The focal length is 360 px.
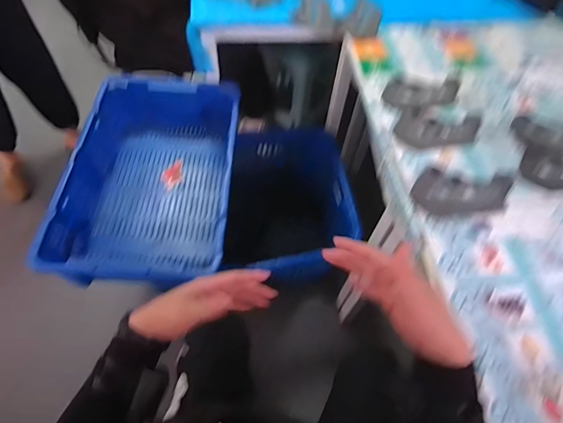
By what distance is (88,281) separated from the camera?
943 mm

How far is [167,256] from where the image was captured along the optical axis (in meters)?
1.01

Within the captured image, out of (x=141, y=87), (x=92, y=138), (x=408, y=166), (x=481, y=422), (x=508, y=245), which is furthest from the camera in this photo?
(x=141, y=87)

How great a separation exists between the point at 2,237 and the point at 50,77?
765 mm

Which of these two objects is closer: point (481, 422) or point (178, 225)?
point (481, 422)

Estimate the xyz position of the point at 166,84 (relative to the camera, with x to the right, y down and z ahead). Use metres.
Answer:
(-0.379, -0.420, 1.189)

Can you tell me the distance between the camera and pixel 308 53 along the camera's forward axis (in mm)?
1547

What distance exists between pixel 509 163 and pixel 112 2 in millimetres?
1406

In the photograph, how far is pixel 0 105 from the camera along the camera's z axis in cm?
132.0

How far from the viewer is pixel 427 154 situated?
0.78 meters

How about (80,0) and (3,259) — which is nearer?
(80,0)

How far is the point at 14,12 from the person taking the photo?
1.17 m

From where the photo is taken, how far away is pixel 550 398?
543mm

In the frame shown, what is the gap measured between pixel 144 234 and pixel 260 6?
0.76m

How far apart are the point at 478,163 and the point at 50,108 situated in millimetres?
1547

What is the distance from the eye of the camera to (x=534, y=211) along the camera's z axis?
0.71 meters

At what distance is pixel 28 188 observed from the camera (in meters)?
1.57

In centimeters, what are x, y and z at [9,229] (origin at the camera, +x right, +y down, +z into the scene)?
(-120.4, 8.1, 159.5)

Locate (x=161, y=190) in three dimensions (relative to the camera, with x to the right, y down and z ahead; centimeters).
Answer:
(-38.1, -6.6, 114.7)

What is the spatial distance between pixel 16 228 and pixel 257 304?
1553mm

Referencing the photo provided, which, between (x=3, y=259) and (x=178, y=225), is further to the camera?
(x=3, y=259)

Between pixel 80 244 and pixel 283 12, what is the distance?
0.88 m

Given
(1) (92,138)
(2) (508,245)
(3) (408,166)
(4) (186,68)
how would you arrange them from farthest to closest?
(4) (186,68) > (1) (92,138) > (3) (408,166) > (2) (508,245)
